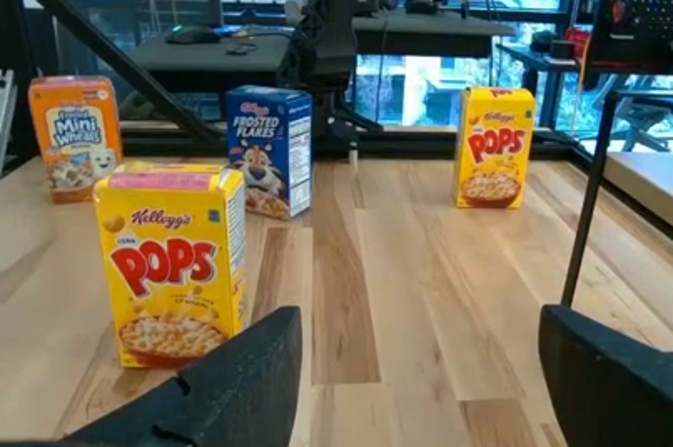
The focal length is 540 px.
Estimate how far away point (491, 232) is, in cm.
54.9
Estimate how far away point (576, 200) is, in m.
0.64
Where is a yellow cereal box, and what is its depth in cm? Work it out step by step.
Pixel: (167, 205)
Edges: (106, 265), (245, 263)
Size in pixels = sqrt((245 - 106)^2 + (265 - 263)^2) = 139 px
Physical size: about 7.8 cm
Depth = focal length * physical size / size in pixels = 540 * 7.8 / 139 = 30.3 cm
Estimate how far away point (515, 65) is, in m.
3.06
